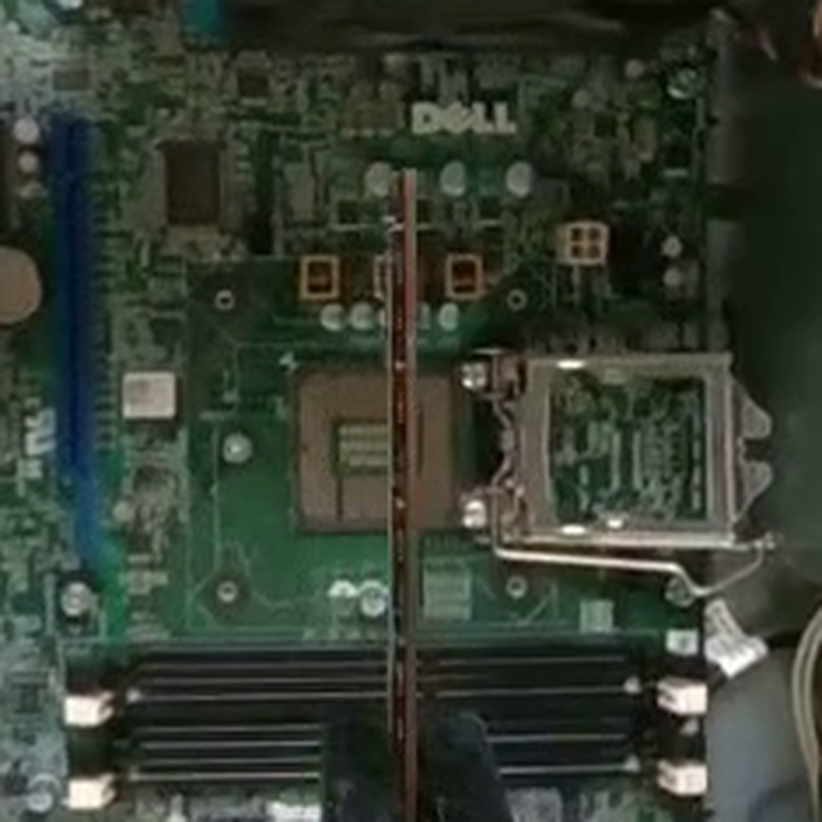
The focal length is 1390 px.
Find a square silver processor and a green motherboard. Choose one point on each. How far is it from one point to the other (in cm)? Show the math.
Square silver processor: pixel (627, 459), depth ≈ 36.0 cm
Green motherboard: pixel (82, 501), depth ≈ 35.6 cm
Difference in the image plane ≈ 14.2 cm
Depth difference = 36.0 − 35.6 = 0.4 cm
Total distance = √(difference in the image plane² + depth difference²) = √(14.2² + 0.4²) = 14.2 cm
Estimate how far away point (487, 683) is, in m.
0.355
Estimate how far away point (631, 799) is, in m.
0.363
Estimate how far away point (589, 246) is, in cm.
34.8
